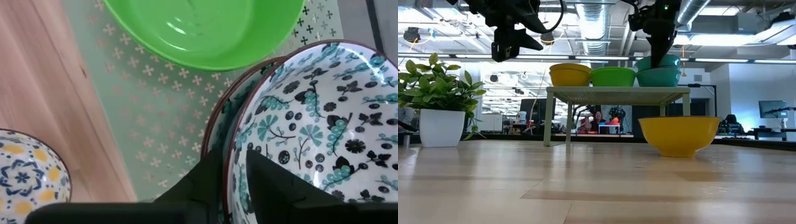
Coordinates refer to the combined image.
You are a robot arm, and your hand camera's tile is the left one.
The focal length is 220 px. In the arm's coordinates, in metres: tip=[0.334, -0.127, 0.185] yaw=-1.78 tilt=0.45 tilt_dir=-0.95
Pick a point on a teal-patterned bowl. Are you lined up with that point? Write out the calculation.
Teal-patterned bowl: pixel (331, 125)
Spot straight below the gripper: (202, 143)
Offset right in the picture ≈ 0.080 m
Offset up in the picture ≈ 0.014 m
Picture right, in the arm's axes = (cos(yaw), sin(yaw)) = (cos(-1.78), sin(-1.78)) = (-0.208, -0.978)
Picture up, in the arm's axes = (-sin(yaw), cos(yaw)) = (0.978, -0.208)
Move = offset right * picture right + offset up * picture up = 0.080 * (-0.208, -0.978) + 0.014 * (0.978, -0.208) = (-0.003, -0.081) m
New position = tip + move = (0.334, -0.127) + (-0.003, -0.081) = (0.331, -0.208) m
Distance to move = sqrt((-0.003)^2 + (-0.081)^2) = 0.081 m
Lined up (within 0.02 m)? 0.081 >= 0.02, so no
